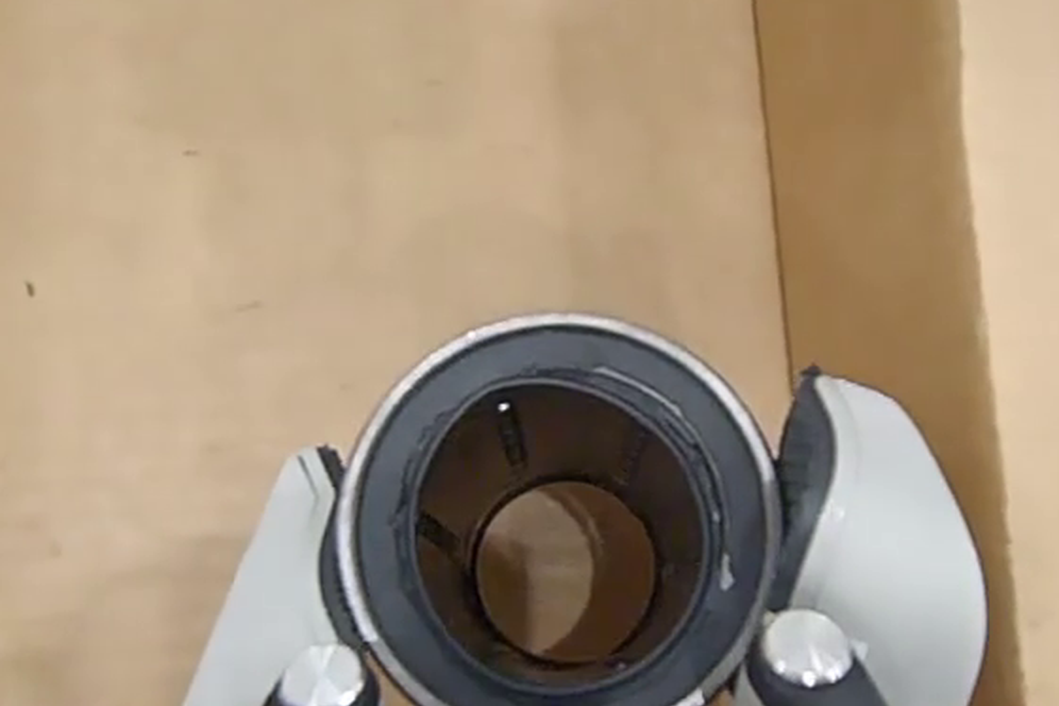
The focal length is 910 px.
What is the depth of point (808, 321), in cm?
17.7
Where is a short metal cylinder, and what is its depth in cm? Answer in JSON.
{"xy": [555, 518], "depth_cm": 18.1}
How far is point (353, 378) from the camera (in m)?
0.182
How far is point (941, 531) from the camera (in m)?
0.101
